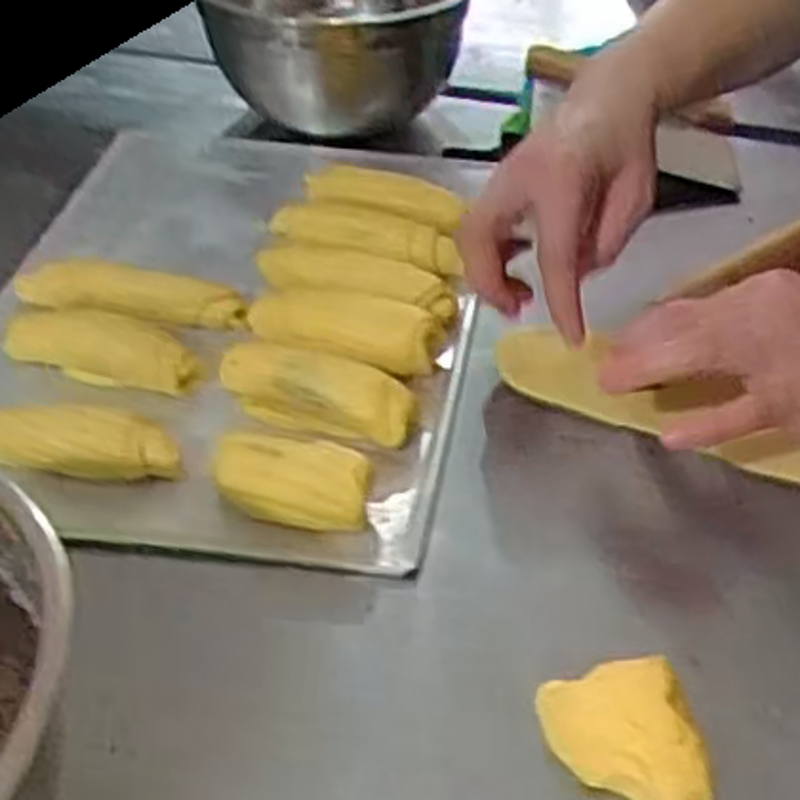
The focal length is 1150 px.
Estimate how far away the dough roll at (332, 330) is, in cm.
58.6
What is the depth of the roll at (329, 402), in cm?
55.6
